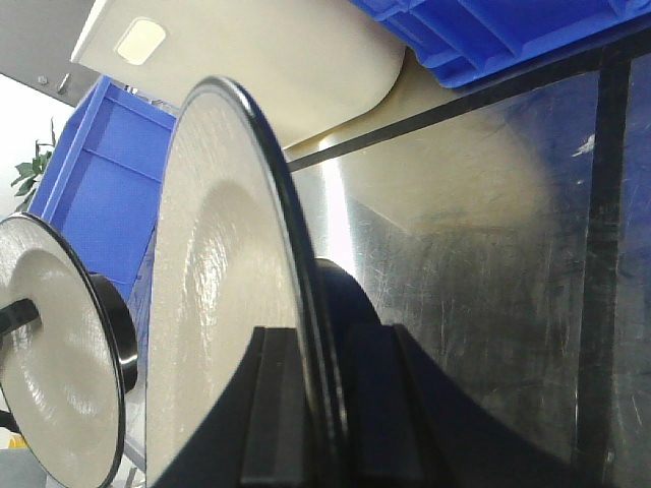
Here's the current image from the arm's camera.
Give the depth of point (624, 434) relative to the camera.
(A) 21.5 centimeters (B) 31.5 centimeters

(A) 21.5 centimeters

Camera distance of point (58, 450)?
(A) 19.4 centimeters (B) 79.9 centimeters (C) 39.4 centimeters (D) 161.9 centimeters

(C) 39.4 centimeters

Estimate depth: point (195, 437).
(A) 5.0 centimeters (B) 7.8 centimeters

(B) 7.8 centimeters

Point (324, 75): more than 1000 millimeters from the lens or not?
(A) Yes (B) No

(B) No

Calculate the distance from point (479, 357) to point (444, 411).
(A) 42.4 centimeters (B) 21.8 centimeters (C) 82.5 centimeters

(B) 21.8 centimeters

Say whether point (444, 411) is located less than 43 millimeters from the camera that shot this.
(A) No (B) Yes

(A) No

